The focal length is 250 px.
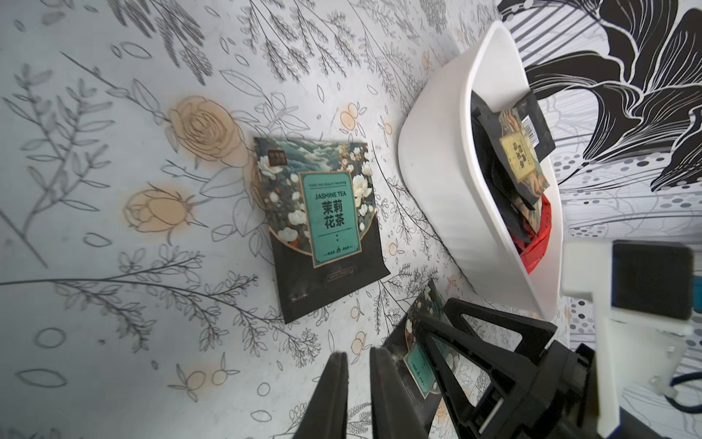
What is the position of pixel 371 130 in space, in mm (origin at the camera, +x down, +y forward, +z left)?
(-64, 185, -13)

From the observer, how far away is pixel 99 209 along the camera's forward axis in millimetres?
88

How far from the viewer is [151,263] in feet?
0.32

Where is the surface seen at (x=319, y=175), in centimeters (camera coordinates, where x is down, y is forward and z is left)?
(-2.5, 14.4, 2.1)

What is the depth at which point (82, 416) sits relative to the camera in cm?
8.2

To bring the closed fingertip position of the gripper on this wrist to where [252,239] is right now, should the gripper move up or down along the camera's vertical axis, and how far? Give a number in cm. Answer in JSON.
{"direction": "up", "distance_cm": 4.2}

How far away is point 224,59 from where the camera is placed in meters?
0.12

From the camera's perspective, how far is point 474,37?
0.33 meters

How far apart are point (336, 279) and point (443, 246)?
13.2cm

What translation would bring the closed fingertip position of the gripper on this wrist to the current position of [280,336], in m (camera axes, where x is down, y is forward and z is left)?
(0.005, 0.032, 0.038)

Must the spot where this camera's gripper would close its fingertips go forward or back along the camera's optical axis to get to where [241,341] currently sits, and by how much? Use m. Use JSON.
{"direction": "forward", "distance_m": 0.020}

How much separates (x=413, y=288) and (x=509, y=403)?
88 mm

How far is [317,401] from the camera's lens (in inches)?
2.60

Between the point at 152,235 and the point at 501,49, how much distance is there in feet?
0.93

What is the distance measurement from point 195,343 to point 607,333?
0.635 ft

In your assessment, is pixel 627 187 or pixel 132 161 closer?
pixel 132 161

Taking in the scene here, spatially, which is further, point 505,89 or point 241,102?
point 505,89

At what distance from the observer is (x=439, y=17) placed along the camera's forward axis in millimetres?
268

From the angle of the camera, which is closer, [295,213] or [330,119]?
[295,213]

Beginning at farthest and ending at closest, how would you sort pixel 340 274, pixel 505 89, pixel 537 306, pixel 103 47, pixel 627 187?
pixel 627 187, pixel 505 89, pixel 537 306, pixel 340 274, pixel 103 47

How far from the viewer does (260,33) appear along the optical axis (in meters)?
0.13

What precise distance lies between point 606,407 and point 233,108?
9.02 inches

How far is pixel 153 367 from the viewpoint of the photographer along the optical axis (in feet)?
0.31

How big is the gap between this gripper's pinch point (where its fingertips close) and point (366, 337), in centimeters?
7.5

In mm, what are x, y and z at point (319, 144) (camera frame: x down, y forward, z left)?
(-43, 148, 21)

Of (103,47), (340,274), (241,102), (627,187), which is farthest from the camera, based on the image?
(627,187)

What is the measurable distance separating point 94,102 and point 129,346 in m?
0.08
